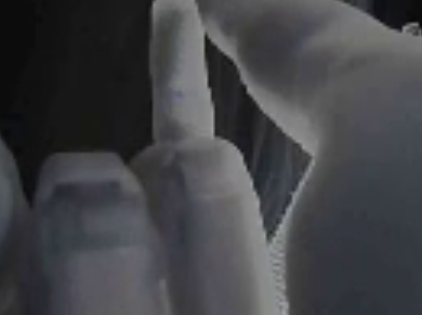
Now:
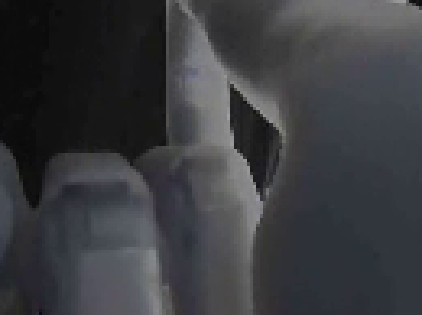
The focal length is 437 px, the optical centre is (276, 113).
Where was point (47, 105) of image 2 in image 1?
[35, 101]
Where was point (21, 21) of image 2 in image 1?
[8, 16]
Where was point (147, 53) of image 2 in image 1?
[132, 49]
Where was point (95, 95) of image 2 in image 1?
[82, 91]
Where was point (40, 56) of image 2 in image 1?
[28, 52]
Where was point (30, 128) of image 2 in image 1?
[19, 124]
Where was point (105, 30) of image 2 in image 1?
[91, 26]
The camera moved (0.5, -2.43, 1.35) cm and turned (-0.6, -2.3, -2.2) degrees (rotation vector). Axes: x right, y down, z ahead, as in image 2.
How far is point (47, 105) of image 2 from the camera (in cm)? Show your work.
Match in image 1: (35, 101)
Lens distortion: too large to triangulate
Depth by eye ≈ 60.7 cm
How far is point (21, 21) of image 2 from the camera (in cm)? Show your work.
Match in image 1: (8, 16)
Lens distortion: too large to triangulate
Depth by eye ≈ 52.7 cm
